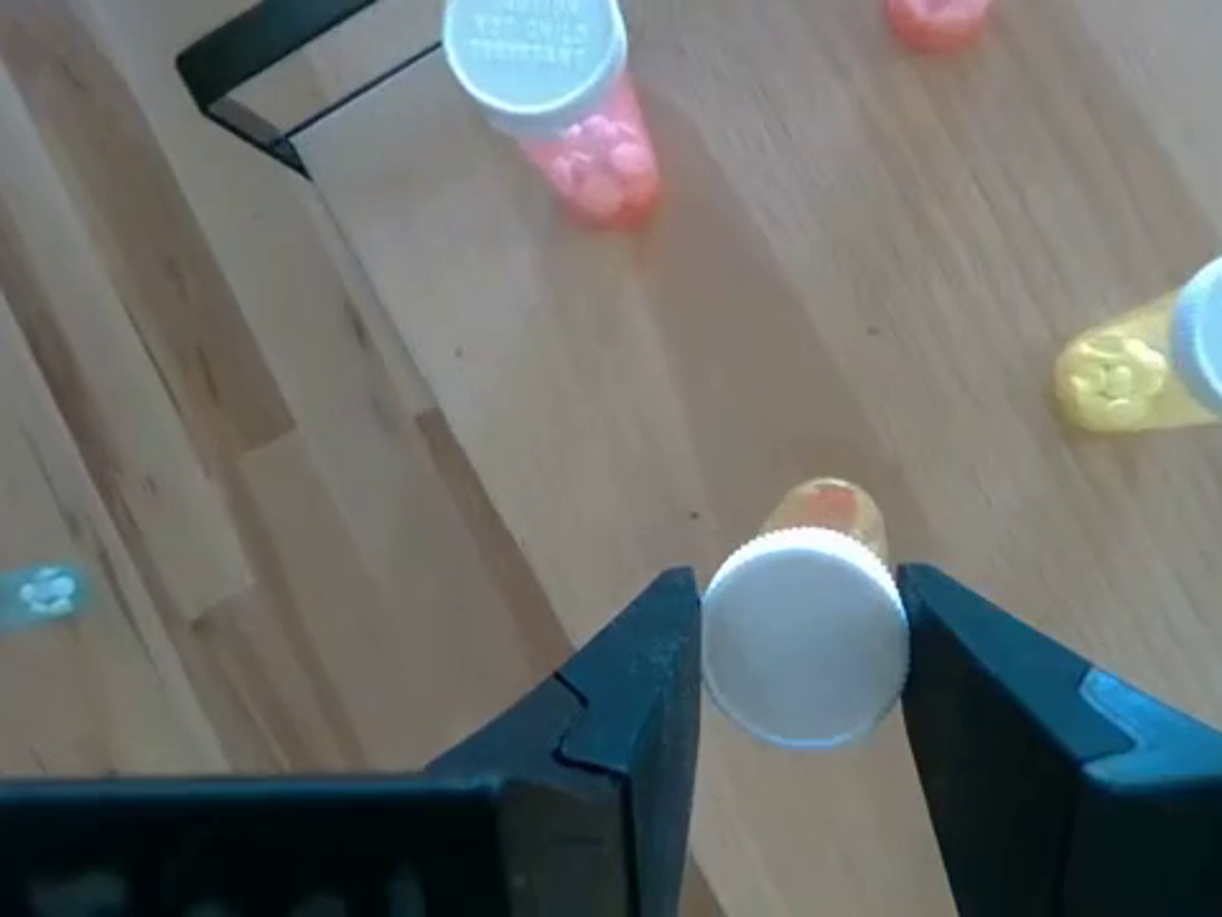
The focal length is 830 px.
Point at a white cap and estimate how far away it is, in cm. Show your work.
Position in the image: (803, 602)
Endpoints: (805, 528), (805, 747)
Span in pixels = 747 - 528 = 219 px
True span ≈ 2.6 cm
Depth = focal length * true span / span in pixels = 830 * 2.6 / 219 = 9.9 cm
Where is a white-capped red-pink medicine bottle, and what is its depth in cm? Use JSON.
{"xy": [533, 49], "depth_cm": 12.0}
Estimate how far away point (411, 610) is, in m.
0.33
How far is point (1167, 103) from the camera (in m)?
0.18
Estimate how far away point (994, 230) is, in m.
0.18
